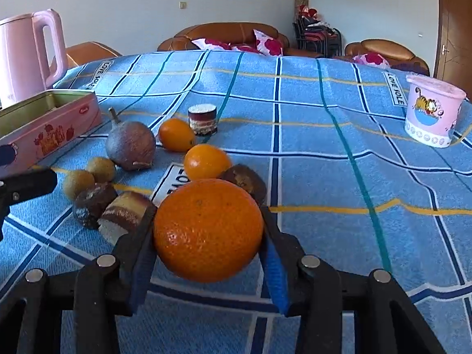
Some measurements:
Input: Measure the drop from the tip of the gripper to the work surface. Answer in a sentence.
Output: The tips are 3 centimeters up.
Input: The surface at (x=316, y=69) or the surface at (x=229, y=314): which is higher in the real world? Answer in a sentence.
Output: The surface at (x=316, y=69) is higher.
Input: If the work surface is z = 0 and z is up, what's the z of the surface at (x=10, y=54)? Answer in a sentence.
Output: Its height is 13 centimeters.
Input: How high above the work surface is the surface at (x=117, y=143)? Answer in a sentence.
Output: It's 3 centimeters up.
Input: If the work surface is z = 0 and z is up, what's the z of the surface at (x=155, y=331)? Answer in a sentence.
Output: Its height is 0 centimeters.
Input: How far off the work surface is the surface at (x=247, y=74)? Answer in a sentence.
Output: Its height is 2 centimeters.
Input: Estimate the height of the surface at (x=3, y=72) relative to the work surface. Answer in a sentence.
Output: Its height is 9 centimeters.
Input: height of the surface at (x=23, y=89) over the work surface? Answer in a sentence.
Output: Its height is 4 centimeters.
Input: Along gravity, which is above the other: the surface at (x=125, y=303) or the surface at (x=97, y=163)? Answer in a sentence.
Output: It's the surface at (x=125, y=303).
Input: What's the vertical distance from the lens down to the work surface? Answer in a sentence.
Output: The camera is at 13 centimeters.
